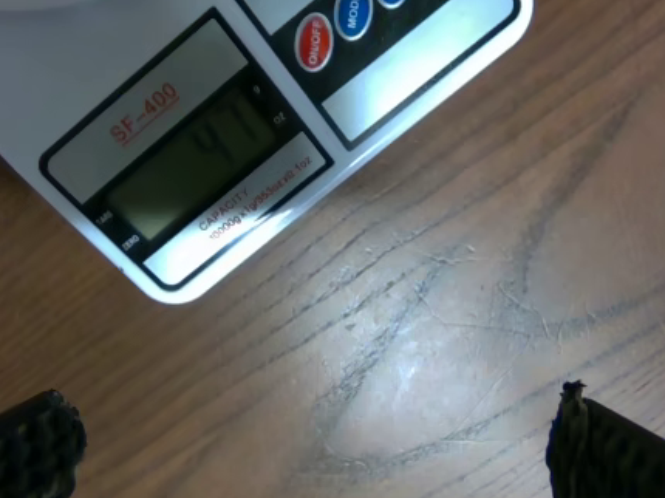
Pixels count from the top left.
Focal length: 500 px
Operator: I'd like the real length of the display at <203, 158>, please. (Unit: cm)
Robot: Around 5.1 centimeters, longest side.
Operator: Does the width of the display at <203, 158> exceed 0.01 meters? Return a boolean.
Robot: True
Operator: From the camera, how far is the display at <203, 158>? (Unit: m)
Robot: That's 0.149 meters.
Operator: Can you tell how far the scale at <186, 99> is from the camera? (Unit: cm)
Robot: It's about 14.3 centimeters away.
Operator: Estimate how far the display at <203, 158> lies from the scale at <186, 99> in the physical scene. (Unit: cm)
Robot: Approximately 1.7 centimeters.
